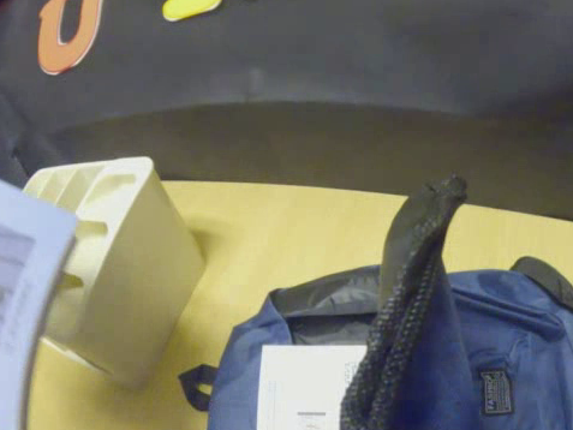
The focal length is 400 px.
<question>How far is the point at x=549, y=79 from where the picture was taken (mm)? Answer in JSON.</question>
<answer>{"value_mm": 331}</answer>
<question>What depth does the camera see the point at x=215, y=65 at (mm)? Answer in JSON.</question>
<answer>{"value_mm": 528}</answer>
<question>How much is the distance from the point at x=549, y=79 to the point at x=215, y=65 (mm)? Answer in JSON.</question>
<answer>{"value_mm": 416}</answer>
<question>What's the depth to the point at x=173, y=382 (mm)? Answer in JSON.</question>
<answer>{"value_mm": 461}</answer>
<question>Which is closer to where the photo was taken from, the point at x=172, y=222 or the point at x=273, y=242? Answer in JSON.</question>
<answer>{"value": "point at x=172, y=222"}</answer>
